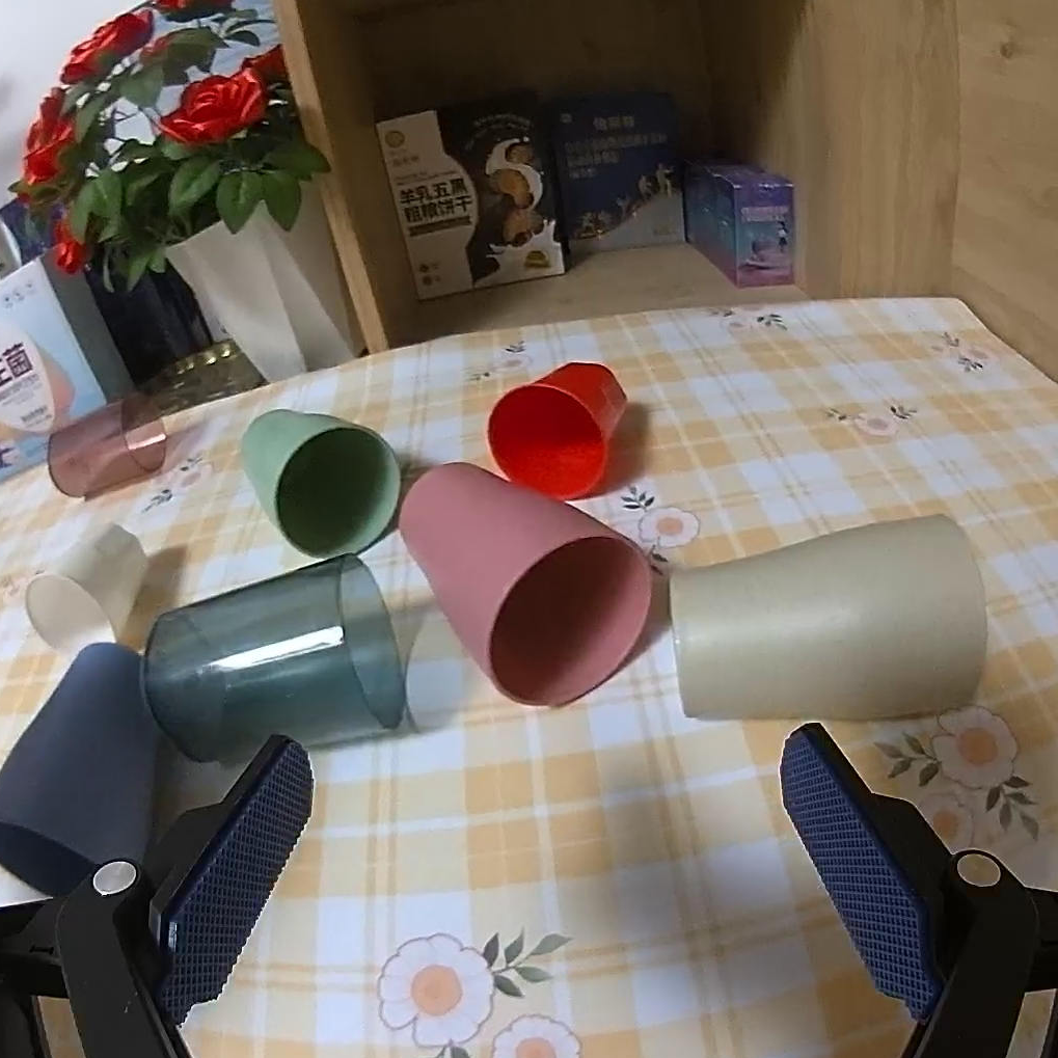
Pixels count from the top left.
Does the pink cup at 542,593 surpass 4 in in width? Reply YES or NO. NO.
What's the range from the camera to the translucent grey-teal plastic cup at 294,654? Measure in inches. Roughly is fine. Roughly 8 in from the viewpoint.
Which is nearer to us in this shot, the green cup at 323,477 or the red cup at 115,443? It looks like the green cup is nearer.
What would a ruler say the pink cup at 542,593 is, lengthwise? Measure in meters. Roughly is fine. About 0.11 m.
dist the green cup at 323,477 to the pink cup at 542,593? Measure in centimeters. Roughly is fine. Around 15 cm.
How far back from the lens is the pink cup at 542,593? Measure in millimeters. Maybe 271 mm.
